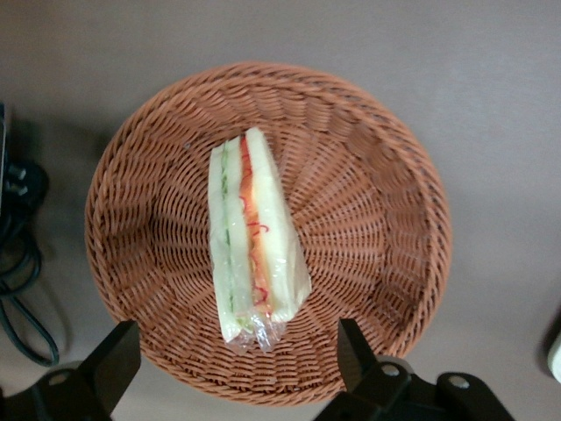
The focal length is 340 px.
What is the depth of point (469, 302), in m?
0.331
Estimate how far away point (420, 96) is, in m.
0.279
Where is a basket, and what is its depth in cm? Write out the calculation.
Pixel: (368, 194)
Edge pixels: (114, 318), (420, 145)
Apparent span = sqrt((420 - 114)^2 + (318 - 145)^2) = 352 px
Physical span ≈ 28.8 cm
Depth = focal length * physical span / apparent span = 340 * 28.8 / 352 = 27.8 cm
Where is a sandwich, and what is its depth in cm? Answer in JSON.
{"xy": [254, 237], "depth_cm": 22.4}
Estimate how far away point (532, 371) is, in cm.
34.8
